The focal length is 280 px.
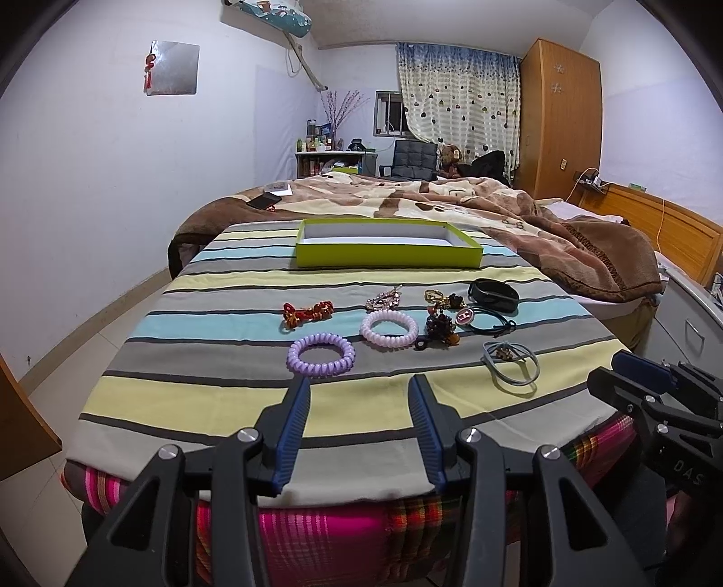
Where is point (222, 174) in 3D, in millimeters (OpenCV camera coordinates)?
(-959, -962, 1633)

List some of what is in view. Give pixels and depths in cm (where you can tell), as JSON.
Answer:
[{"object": "lilac coiled plastic hair tie", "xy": [321, 353]}, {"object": "striped cloth", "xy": [218, 357], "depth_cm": 21.1}, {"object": "shallow lime-green cardboard tray", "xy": [387, 259], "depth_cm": 37.7}, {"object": "red knotted cord ornament", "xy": [306, 312]}, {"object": "paler pink coiled ring", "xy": [389, 329]}]

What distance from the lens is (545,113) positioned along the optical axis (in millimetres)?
1303

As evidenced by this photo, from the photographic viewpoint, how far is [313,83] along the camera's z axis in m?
2.27

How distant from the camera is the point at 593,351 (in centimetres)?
22.5

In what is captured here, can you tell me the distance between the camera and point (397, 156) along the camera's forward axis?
248.5cm

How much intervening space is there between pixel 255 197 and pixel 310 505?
108.2 centimetres

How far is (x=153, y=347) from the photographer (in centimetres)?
21.1

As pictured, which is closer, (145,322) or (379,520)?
(379,520)

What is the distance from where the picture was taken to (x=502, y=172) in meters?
2.20

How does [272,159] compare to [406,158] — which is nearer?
[272,159]

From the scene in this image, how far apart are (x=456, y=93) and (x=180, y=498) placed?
3.13m

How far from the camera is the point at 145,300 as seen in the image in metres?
1.25

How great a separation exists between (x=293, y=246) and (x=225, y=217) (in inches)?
21.14

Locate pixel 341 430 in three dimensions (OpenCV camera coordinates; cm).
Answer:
(-1.0, 7.4, 16.1)

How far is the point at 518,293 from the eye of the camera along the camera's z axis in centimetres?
30.7

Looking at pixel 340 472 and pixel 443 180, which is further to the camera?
pixel 443 180

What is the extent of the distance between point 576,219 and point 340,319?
1254mm
